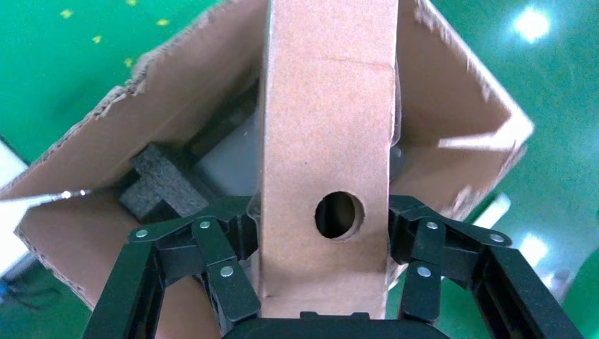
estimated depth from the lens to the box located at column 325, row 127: 11.8 centimetres
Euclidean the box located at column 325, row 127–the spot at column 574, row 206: 68.0 centimetres
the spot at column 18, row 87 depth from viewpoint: 45.2 centimetres
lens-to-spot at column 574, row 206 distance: 57.0 centimetres
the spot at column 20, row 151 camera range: 46.0 centimetres
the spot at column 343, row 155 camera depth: 12.0 centimetres
